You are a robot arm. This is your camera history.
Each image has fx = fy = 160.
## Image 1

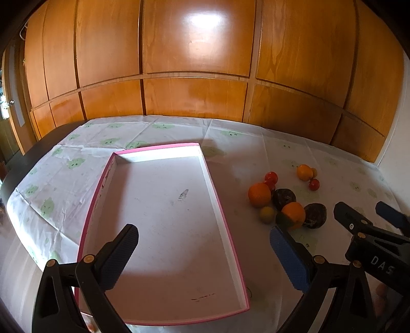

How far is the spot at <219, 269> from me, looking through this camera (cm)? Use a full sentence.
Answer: From the lens, the spot at <219, 269> is about 16.4 cm away.
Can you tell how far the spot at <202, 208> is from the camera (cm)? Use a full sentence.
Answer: The spot at <202, 208> is at a depth of 23.1 cm.
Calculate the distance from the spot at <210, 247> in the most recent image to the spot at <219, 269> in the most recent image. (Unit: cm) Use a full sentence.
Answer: The spot at <210, 247> in the most recent image and the spot at <219, 269> in the most recent image are 3.2 cm apart.
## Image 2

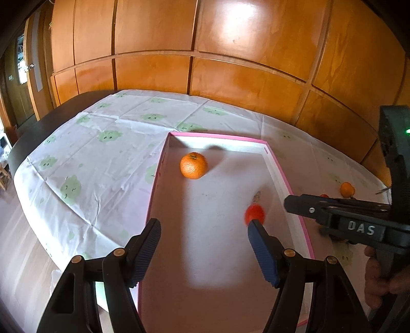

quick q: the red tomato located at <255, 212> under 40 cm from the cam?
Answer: yep
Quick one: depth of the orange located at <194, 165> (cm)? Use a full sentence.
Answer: In camera coordinates, the orange located at <194, 165> has a depth of 20.8 cm.
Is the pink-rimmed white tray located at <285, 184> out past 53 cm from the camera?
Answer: nope
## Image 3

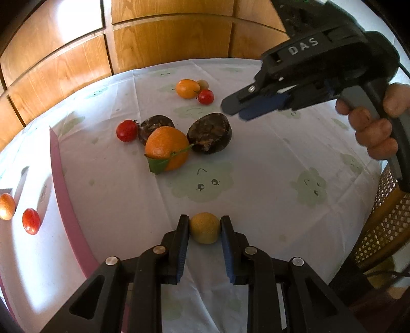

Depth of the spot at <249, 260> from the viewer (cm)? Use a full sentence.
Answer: The spot at <249, 260> has a depth from the camera of 6.9 cm.
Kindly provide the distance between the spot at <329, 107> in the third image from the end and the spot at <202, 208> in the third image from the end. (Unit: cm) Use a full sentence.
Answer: The Euclidean distance from the spot at <329, 107> in the third image from the end to the spot at <202, 208> in the third image from the end measures 56.2 cm.
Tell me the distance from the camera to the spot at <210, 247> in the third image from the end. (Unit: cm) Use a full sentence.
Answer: The camera is separated from the spot at <210, 247> in the third image from the end by 18.6 cm.
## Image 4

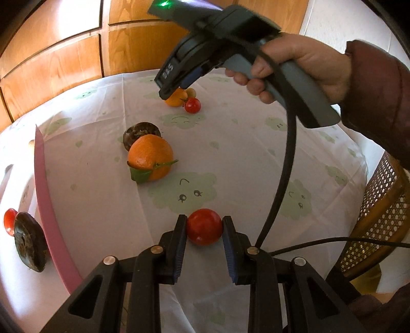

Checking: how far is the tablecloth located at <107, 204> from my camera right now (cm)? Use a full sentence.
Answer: The tablecloth located at <107, 204> lies at roughly 12.0 cm from the camera.
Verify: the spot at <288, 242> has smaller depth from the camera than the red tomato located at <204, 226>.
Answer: nope
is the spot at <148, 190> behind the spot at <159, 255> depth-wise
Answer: yep
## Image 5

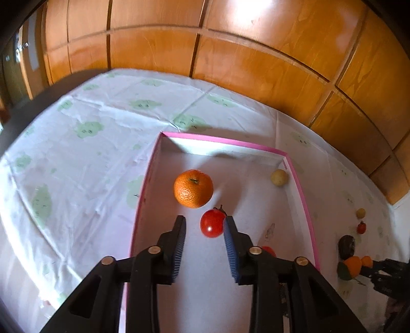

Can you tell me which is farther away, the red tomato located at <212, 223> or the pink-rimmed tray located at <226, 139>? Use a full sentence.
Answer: Between the red tomato located at <212, 223> and the pink-rimmed tray located at <226, 139>, the one lying at greater depth is the pink-rimmed tray.
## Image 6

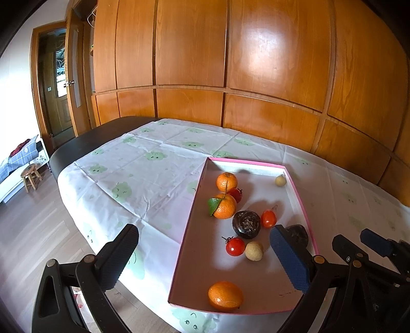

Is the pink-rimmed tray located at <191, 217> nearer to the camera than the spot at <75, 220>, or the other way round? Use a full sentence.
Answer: The nearer to the camera, of the spot at <75, 220> and the pink-rimmed tray located at <191, 217>, is the pink-rimmed tray located at <191, 217>.
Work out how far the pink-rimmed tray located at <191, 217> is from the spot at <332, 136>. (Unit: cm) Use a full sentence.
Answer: The actual distance between the pink-rimmed tray located at <191, 217> and the spot at <332, 136> is close to 55.1 cm.
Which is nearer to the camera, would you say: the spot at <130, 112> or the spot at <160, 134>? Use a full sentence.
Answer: Out of the spot at <130, 112> and the spot at <160, 134>, closest to the camera is the spot at <160, 134>.
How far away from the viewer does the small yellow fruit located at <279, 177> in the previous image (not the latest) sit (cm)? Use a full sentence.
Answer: The small yellow fruit located at <279, 177> in the previous image (not the latest) sits 19.5 cm from the camera.
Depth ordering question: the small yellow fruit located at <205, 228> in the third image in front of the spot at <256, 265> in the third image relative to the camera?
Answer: nope
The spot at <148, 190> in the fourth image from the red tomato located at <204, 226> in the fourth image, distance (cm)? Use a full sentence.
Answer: The real-world distance between the spot at <148, 190> in the fourth image and the red tomato located at <204, 226> in the fourth image is approximately 6.4 cm.
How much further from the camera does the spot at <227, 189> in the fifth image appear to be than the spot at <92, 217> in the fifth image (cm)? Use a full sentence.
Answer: The extra depth of the spot at <227, 189> in the fifth image over the spot at <92, 217> in the fifth image is 5.1 cm.
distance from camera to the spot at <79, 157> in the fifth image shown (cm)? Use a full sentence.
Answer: The distance between the camera and the spot at <79, 157> in the fifth image shown comes out to 17.6 cm.
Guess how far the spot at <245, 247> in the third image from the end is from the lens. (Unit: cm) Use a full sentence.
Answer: The spot at <245, 247> in the third image from the end appears at a camera distance of 8.3 cm.
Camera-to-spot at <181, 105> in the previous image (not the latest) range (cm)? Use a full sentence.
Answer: The z-distance from the camera to the spot at <181, 105> in the previous image (not the latest) is 27.9 cm.
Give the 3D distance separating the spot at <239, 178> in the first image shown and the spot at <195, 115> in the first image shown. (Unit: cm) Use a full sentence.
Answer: The spot at <239, 178> in the first image shown and the spot at <195, 115> in the first image shown sit about 33.5 cm from each other.
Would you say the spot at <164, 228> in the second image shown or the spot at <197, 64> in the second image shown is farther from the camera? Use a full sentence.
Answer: Between the spot at <164, 228> in the second image shown and the spot at <197, 64> in the second image shown, the more distant from the lens is the spot at <197, 64> in the second image shown.
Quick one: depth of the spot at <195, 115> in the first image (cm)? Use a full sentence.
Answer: The distance between the lens and the spot at <195, 115> in the first image is 52.3 cm.
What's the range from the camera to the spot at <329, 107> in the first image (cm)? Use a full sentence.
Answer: The distance from the camera to the spot at <329, 107> in the first image is 38.6 cm.
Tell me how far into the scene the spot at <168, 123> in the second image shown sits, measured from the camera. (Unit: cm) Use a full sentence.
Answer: The distance from the camera to the spot at <168, 123> in the second image shown is 33.2 cm.
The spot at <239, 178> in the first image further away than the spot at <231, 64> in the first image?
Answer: nope
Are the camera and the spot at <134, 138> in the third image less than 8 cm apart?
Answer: nope
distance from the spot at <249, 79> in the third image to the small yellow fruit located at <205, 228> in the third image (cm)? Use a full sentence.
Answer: The real-world distance between the spot at <249, 79> in the third image and the small yellow fruit located at <205, 228> in the third image is approximately 36.0 cm.
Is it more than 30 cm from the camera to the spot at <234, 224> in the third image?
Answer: nope
